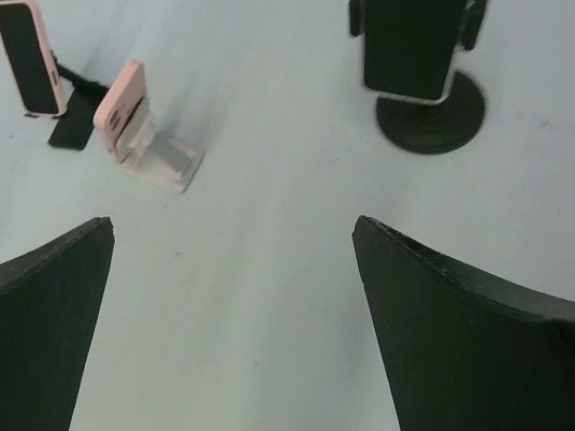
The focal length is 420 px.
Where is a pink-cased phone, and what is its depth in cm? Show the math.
Location: (127, 92)
Edges: (106, 147), (135, 60)
Apparent size = sqrt((135 - 106)^2 + (147 - 60)^2) = 92 px
True size ≈ 8.9 cm
Distance from the camera = focal length * true size / apparent size = 420 * 8.9 / 92 = 40.6 cm
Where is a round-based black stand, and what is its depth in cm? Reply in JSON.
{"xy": [420, 128], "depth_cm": 44.0}
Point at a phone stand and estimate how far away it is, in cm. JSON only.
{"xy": [164, 152], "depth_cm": 48.5}
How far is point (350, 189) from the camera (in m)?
0.451
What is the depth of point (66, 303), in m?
0.109
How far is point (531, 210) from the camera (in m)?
0.383
